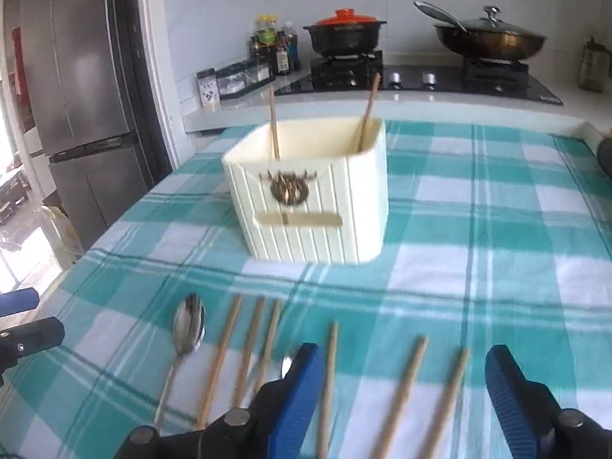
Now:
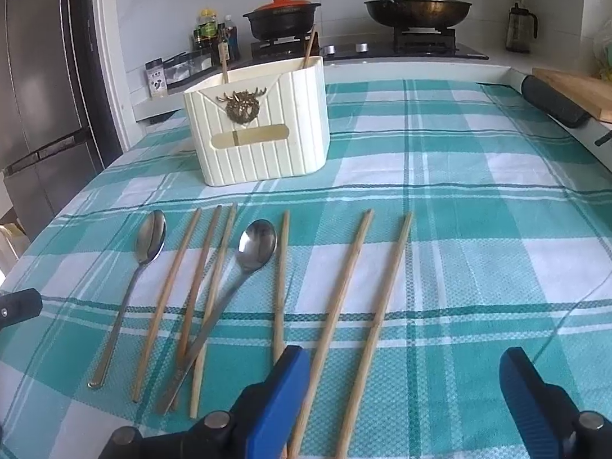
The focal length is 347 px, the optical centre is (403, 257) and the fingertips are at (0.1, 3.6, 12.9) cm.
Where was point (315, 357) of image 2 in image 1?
out of view
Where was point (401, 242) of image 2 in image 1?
[454, 388]
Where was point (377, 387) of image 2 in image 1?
out of view
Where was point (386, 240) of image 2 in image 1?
[438, 382]
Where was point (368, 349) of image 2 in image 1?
out of view
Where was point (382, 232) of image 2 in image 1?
[435, 371]
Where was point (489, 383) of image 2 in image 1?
out of view
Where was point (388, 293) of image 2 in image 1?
[432, 455]
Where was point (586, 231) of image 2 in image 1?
out of view
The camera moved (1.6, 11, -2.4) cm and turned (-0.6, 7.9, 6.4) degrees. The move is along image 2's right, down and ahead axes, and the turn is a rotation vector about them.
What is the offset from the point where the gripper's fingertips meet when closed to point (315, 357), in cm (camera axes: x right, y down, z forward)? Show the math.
Match in image 1: out of view, so can't triangulate
Estimated depth ≈ 19.8 cm
Right of the camera ≈ -5.3 cm
Down from the camera ≈ 6.0 cm
Offset = (right, down, depth) - fingertips = (-5.3, 6.0, 19.8) - (0.1, 3.6, 12.9) = (-5.4, 2.4, 6.9) cm
Between the fingers? no
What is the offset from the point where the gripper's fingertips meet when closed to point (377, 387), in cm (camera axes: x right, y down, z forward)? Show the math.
Match in image 1: out of view, so can't triangulate
Estimated depth ≈ 18.6 cm
Right of the camera ≈ -1.5 cm
Down from the camera ≈ 7.4 cm
Offset = (right, down, depth) - fingertips = (-1.5, 7.4, 18.6) - (0.1, 3.6, 12.9) = (-1.6, 3.8, 5.7) cm
Between the fingers? no
